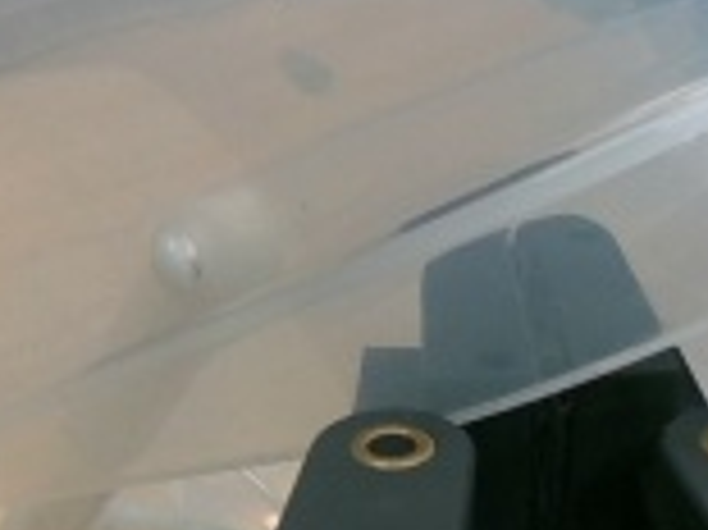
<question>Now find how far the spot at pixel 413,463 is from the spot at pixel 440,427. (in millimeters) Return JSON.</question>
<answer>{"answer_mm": 6}</answer>
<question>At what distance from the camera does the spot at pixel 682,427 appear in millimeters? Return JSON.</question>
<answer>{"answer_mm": 77}</answer>
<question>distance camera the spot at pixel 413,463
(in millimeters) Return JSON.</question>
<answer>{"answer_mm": 76}</answer>
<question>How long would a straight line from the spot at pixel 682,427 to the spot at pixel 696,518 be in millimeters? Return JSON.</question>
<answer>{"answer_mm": 10}</answer>
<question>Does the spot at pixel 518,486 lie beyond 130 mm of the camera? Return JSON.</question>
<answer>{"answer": false}</answer>
